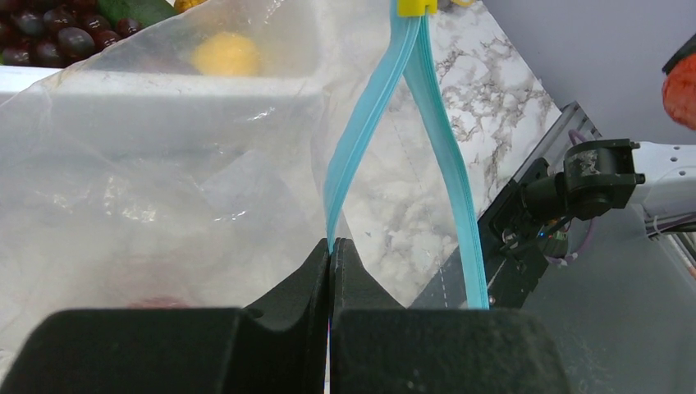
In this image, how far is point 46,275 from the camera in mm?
260

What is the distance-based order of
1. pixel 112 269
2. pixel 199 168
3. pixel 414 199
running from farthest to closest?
pixel 414 199
pixel 199 168
pixel 112 269

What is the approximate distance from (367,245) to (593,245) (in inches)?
17.66

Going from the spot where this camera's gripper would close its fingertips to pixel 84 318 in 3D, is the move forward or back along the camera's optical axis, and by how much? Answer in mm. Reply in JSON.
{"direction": "back", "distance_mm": 116}

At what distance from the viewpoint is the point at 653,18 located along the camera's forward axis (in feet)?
1.850

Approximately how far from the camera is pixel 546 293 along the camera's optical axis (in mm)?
509

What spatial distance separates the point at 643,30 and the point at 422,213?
508 millimetres

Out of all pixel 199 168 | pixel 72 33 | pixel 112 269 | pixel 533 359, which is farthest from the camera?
pixel 199 168

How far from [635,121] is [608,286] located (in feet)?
1.044

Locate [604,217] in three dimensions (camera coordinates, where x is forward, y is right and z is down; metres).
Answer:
(0.643, 0.463, 0.028)

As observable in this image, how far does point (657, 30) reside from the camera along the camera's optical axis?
569mm

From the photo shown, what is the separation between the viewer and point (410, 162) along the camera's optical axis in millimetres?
463

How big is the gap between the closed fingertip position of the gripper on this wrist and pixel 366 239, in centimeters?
25.1

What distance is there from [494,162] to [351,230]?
0.923 ft

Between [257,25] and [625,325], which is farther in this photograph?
[625,325]

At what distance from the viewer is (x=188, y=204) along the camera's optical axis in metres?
0.320

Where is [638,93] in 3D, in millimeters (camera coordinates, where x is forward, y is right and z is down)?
(631, 515, -195)

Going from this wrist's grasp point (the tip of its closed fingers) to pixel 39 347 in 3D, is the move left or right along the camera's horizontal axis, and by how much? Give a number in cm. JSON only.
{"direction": "left", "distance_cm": 2.1}

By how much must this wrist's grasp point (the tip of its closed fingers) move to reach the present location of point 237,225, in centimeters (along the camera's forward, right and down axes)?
(18.7, -10.1, 0.4)

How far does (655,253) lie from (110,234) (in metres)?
0.899

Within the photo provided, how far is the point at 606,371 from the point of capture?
52.3 centimetres

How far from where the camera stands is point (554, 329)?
1.628 feet

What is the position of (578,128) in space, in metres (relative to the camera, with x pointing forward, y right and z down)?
(0.693, 0.447, -0.144)

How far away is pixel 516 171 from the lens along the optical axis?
56.6 centimetres

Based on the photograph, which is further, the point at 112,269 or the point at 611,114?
the point at 611,114

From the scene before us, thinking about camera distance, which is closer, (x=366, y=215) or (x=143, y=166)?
(x=143, y=166)

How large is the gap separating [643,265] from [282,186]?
2.289 ft
